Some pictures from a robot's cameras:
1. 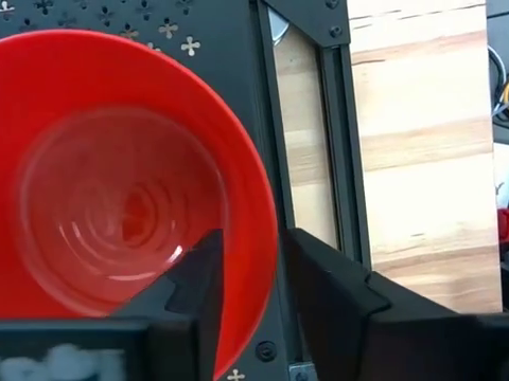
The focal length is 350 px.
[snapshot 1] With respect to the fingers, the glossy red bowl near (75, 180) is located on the left.
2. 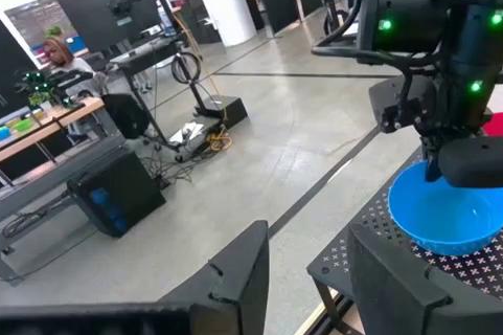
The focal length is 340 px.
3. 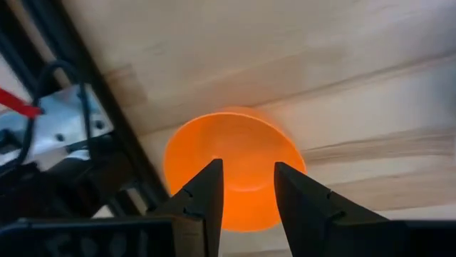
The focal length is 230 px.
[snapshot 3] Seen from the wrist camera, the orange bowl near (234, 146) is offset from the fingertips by 0.006 meters left.
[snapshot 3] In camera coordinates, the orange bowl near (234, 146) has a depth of 0.223 meters.
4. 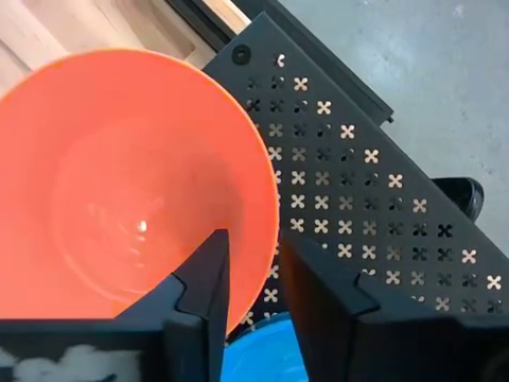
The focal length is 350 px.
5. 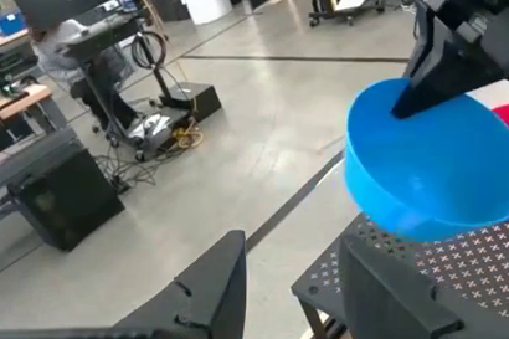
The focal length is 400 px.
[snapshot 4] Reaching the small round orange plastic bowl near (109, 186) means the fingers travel 0.065 meters left, 0.003 meters up and 0.051 meters forward.
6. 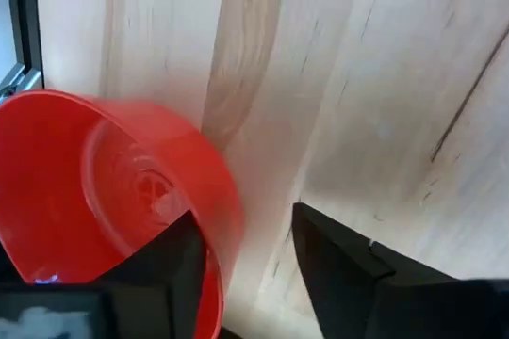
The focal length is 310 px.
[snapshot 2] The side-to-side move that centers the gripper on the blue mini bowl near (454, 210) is 0.194 meters right.
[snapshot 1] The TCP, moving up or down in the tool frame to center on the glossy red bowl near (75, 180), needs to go 0.009 meters up.
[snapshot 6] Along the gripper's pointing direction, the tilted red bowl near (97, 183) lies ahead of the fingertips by 0.057 meters.
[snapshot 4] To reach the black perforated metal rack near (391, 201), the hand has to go right.
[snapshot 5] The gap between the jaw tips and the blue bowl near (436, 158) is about 0.225 meters.
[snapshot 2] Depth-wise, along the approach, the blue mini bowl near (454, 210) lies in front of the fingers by 0.263 meters.
